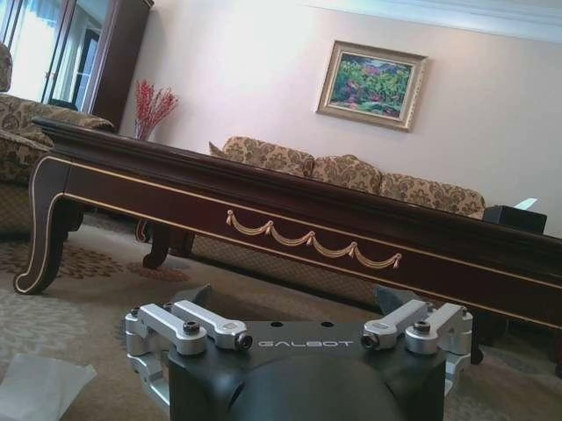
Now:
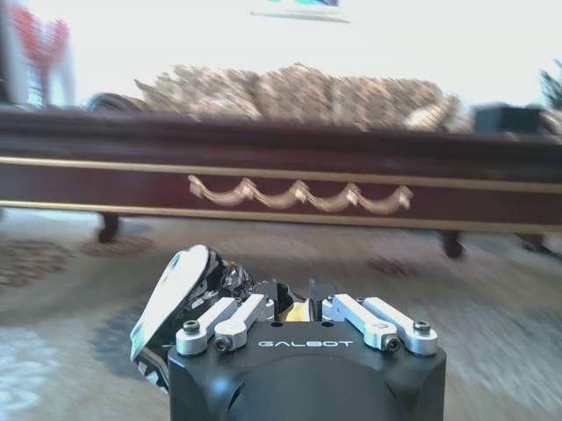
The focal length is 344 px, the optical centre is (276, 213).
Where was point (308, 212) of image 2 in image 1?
[312, 257]
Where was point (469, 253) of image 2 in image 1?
[490, 362]
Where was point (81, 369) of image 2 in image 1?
[101, 340]
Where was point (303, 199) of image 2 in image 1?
[310, 244]
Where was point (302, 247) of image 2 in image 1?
[319, 314]
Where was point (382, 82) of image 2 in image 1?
[427, 185]
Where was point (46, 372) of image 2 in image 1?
[76, 334]
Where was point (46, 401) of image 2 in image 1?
[71, 350]
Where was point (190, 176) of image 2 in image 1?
[228, 210]
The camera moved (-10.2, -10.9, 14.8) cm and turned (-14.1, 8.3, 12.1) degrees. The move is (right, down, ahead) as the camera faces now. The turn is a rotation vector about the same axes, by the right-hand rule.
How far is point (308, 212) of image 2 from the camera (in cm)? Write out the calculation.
In image 1: (312, 257)
Lens distortion: small
With the camera's turn undone = (312, 257) rotated by (14.1, -8.3, -12.1) degrees = (262, 169)
Parallax in x = 262 - 308 = -46 px
Pixels from centre = 262 - 276 = -14 px
Depth = (focal length × move right - pixels from centre × move ahead) / parallax = (344 × (-10.2) - (-14) × 14.8) / (-46) = (-3508.8 - (-207.2)) / (-46) = -3301.6 / (-46) = 71.8 cm
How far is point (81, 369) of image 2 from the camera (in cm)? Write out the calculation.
In image 1: (101, 340)
Lens distortion: small
With the camera's turn undone = (101, 340) rotated by (14.1, -8.3, -12.1) degrees = (72, 295)
Parallax in y = 295 - 369 = -74 px
Pixels from centre = 295 - 213 = 82 px
Depth = (focal length × move down - pixels from centre × move ahead) / parallax = (344 × (-10.9) - 82 × 14.8) / (-74) = (-3749.6 - 1213.6) / (-74) = -4963.2 / (-74) = 67.1 cm
